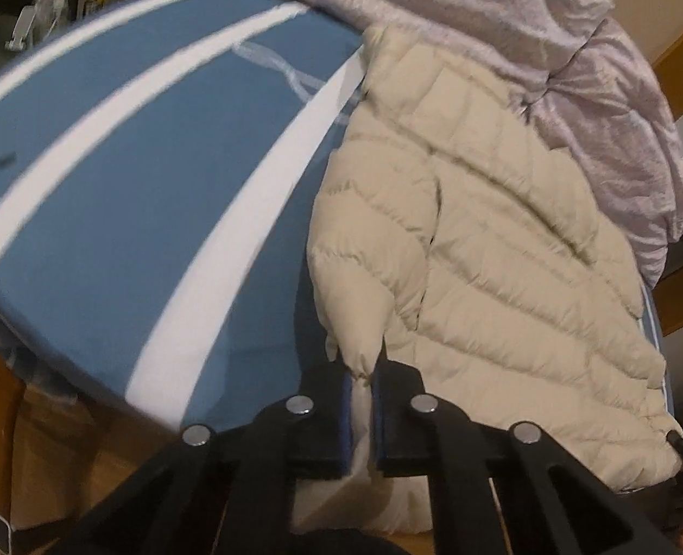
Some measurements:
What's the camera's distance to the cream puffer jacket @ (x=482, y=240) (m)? Estimated at 0.22 m.
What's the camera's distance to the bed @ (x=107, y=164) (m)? Estimated at 0.16 m.
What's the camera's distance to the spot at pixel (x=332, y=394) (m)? Estimated at 0.09 m.
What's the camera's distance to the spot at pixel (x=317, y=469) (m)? Estimated at 0.07 m.
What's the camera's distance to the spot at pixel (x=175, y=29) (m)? Estimated at 0.24 m.
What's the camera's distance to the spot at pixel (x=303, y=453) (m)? Estimated at 0.07 m.
